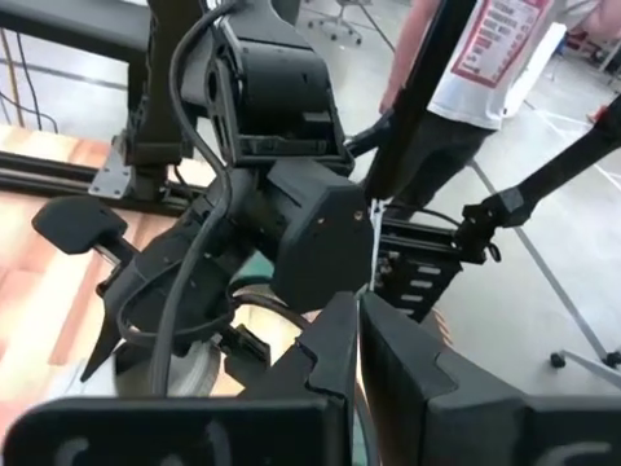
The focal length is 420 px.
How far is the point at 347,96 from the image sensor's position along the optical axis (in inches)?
133.65

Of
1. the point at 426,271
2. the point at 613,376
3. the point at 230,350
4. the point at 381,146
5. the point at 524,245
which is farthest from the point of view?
the point at 524,245

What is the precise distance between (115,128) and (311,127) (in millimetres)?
2486

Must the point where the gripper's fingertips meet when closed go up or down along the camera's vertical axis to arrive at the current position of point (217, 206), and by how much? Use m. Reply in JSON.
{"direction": "up", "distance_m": 0.036}

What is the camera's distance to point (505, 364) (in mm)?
1794

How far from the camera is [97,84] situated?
2751mm

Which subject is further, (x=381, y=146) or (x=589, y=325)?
(x=589, y=325)

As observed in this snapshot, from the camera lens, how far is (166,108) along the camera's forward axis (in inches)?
22.41

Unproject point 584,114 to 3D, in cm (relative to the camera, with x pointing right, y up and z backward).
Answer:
(316.7, 137.0, -474.9)

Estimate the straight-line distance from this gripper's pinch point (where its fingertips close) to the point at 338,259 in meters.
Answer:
0.121

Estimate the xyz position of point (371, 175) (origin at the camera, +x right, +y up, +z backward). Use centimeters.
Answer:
(10.0, 9.3, -68.1)

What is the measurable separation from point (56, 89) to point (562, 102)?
16.679 feet

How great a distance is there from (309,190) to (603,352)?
2391mm

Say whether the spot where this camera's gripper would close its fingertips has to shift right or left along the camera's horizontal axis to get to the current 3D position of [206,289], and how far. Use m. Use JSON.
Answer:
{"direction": "left", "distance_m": 0.072}

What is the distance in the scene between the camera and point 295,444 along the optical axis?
0.118 feet

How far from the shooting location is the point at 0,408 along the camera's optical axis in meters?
0.419

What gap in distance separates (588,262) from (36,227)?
3056 millimetres

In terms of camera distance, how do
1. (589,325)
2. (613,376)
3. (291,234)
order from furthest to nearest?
(589,325) → (613,376) → (291,234)

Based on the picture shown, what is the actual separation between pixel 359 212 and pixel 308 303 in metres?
0.057

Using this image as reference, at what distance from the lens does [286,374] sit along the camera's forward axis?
2.53 inches

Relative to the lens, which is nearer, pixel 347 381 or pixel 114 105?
pixel 347 381

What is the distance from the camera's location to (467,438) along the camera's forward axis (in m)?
0.046

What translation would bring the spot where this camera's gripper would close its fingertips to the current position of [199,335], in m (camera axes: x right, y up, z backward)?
(-0.073, -0.037, -0.123)

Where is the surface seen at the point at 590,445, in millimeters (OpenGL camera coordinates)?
(24, -19, -36)

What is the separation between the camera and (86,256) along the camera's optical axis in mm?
587

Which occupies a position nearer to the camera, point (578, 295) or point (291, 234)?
point (291, 234)

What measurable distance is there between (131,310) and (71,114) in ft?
8.628
